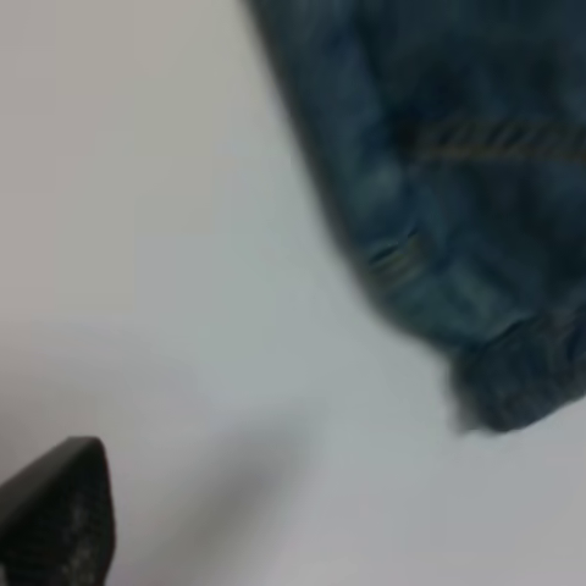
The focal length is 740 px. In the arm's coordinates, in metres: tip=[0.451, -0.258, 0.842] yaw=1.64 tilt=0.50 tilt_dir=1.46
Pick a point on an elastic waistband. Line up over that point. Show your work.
Elastic waistband: at (548, 360)
Spot straight below the gripper: (194, 254)
Gap right in the picture ≈ 0.113 m
Gap up in the picture ≈ -0.054 m
Picture right, in the arm's axes = (cos(yaw), sin(yaw)) = (cos(1.64), sin(1.64)) = (-0.069, 0.998)
Picture up, in the arm's axes = (-sin(yaw), cos(yaw)) = (-0.998, -0.069)
Move = gap right × picture right + gap up × picture up = 0.113 × (-0.069, 0.998) + (-0.054) × (-0.998, -0.069) = (0.046, 0.116) m
Goal = tip + move = (0.451, -0.258) + (0.046, 0.116) = (0.497, -0.142) m
Length of the move = √(0.046² + 0.116²) = 0.125 m
Already lined up (within 0.02 m)? 0.125 ≥ 0.02, so no
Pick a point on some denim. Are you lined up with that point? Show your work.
Denim: at (537, 165)
Spot straight below the gripper: (194, 254)
Gap right in the picture ≈ 0.088 m
Gap up in the picture ≈ 0.021 m
Picture right, in the arm's axes = (cos(yaw), sin(yaw)) = (cos(1.64), sin(1.64)) = (-0.069, 0.998)
Picture up, in the arm's axes = (-sin(yaw), cos(yaw)) = (-0.998, -0.069)
Move = gap right × picture right + gap up × picture up = 0.088 × (-0.069, 0.998) + 0.021 × (-0.998, -0.069) = (-0.027, 0.086) m
Goal = tip + move = (0.451, -0.258) + (-0.027, 0.086) = (0.424, -0.172) m
Length of the move = √((-0.027)² + 0.086²) = 0.090 m
Lined up (within 0.02 m)? 0.090 ≥ 0.02, so no
